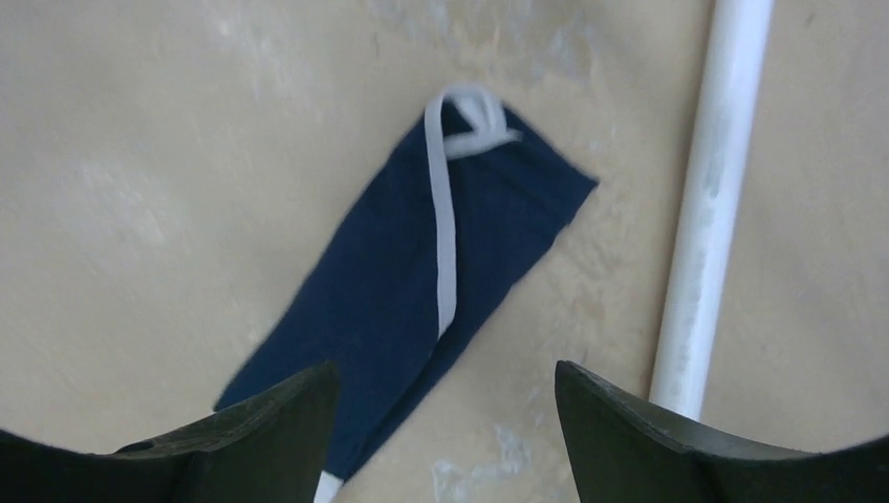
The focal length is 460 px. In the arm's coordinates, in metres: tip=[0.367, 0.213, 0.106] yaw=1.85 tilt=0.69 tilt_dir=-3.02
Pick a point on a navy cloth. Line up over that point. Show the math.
Navy cloth: pixel (360, 322)
Going straight down, the gripper lands at: (423, 318)
Gap right in the picture ≈ -0.032 m
Gap up in the picture ≈ -0.001 m
Picture right, in the arm's axes = (cos(yaw), sin(yaw)) = (cos(1.85), sin(1.85)) = (-0.276, 0.961)
Picture up, in the arm's axes = (-sin(yaw), cos(yaw)) = (-0.961, -0.276)
Move = gap right × picture right + gap up × picture up = -0.032 × (-0.276, 0.961) + (-0.001) × (-0.961, -0.276) = (0.010, -0.030) m
New position = tip + move = (0.367, 0.213) + (0.010, -0.030) = (0.377, 0.183) m
Length of the move = √(0.010² + (-0.030)²) = 0.032 m
Lined up before the move (within 0.02 m)? 0.032 ≥ 0.02, so no
